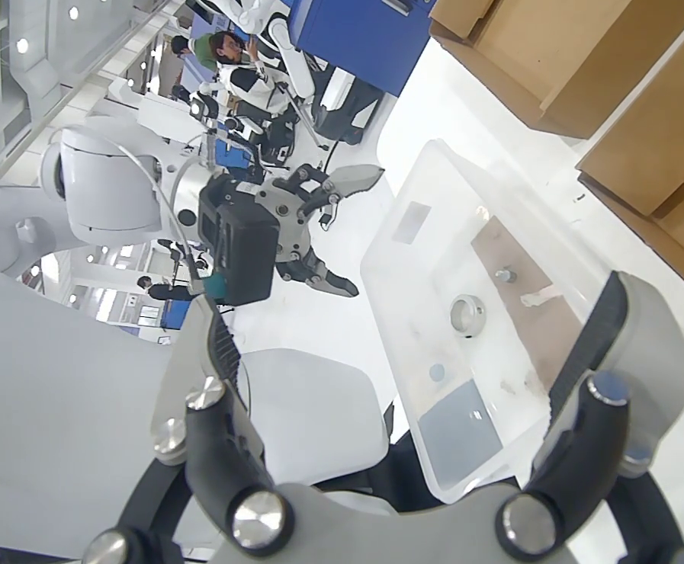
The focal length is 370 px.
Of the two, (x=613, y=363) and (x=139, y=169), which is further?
(x=139, y=169)

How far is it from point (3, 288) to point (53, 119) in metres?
6.118

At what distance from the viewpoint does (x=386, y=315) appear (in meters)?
0.432

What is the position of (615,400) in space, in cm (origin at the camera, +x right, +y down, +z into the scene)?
(5.4, 2.3, 6.5)

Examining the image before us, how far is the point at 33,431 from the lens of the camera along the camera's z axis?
1.024 ft

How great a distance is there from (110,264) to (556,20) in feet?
18.863

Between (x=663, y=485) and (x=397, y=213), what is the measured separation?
35.0 centimetres

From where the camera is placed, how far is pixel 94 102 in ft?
16.712

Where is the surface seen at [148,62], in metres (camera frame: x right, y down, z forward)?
(-3.017, -3.444, 5.791)

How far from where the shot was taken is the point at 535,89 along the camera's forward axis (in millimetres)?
375

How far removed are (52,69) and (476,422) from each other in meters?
6.600

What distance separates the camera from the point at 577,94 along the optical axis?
27.5 cm

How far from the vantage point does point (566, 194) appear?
0.323m

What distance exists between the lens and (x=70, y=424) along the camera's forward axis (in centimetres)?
33.5

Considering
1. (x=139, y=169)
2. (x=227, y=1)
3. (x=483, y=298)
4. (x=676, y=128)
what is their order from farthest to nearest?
(x=227, y=1) > (x=483, y=298) > (x=139, y=169) > (x=676, y=128)

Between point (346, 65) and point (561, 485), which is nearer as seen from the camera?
point (561, 485)

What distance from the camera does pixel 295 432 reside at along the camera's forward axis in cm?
43.1

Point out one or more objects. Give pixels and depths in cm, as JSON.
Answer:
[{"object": "bin", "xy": [396, 321], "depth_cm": 43.1}]
